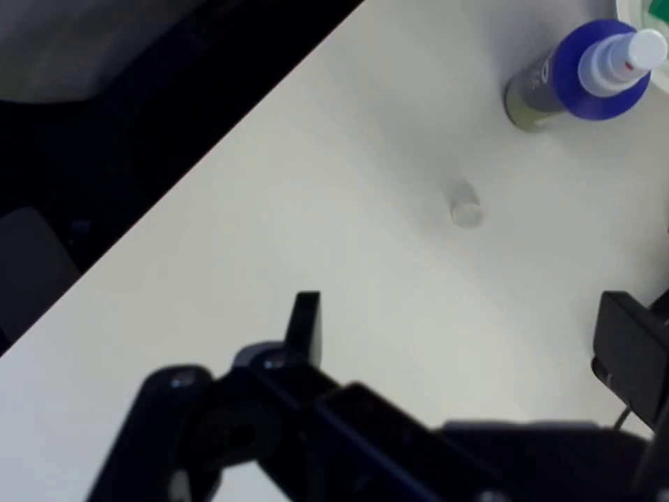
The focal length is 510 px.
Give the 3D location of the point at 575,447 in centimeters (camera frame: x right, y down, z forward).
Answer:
(4.3, 3.5, 8.8)

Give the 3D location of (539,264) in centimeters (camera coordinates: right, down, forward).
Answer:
(17.3, 1.1, 42.2)

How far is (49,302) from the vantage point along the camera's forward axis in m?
0.54

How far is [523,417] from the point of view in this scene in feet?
1.47

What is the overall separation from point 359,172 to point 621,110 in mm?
208

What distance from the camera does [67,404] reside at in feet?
1.62

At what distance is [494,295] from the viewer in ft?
1.41

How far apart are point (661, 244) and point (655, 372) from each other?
1.122 ft

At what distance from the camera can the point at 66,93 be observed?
58.9 centimetres

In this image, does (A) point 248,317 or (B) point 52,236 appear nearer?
(A) point 248,317

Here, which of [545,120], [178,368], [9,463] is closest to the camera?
[178,368]

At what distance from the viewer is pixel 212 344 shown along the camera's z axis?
18.42 inches

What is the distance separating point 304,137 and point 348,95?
1.91 inches

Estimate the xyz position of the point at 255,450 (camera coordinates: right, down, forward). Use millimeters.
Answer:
(-18, 45, 117)

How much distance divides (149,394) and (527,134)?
378 mm

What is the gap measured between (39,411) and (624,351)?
52.3 centimetres

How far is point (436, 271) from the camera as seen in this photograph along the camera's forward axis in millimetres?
433

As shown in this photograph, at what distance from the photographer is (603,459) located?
8.5 cm

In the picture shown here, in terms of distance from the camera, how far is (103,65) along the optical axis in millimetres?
601

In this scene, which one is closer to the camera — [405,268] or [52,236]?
[405,268]

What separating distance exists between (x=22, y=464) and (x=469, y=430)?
556 millimetres

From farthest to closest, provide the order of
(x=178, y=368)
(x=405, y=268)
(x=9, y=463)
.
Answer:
(x=9, y=463)
(x=405, y=268)
(x=178, y=368)

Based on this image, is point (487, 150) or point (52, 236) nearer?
point (487, 150)
